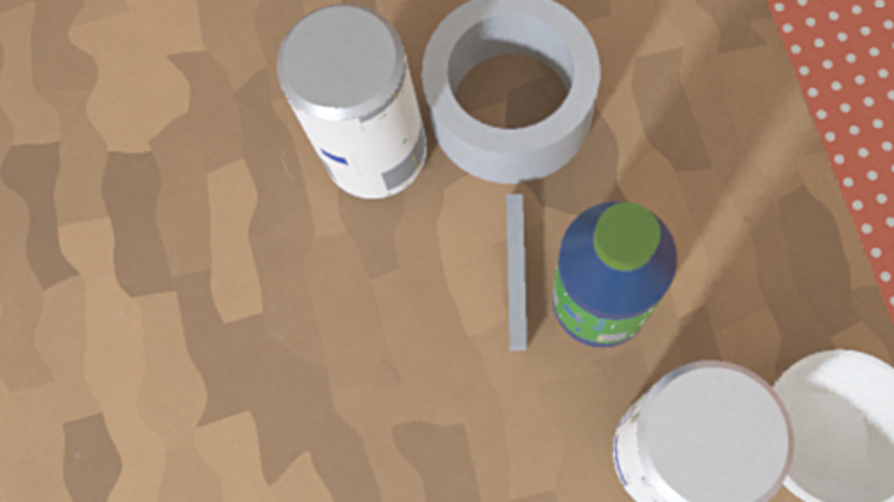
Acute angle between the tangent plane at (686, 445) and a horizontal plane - 0°
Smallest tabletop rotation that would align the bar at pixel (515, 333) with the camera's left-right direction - 90°
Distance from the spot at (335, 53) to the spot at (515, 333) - 189 millimetres
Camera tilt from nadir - 17°
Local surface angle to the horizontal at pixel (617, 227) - 0°
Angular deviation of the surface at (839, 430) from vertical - 90°
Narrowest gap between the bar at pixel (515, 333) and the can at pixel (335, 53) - 58 millimetres
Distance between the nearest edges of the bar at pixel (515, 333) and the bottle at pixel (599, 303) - 17 millimetres
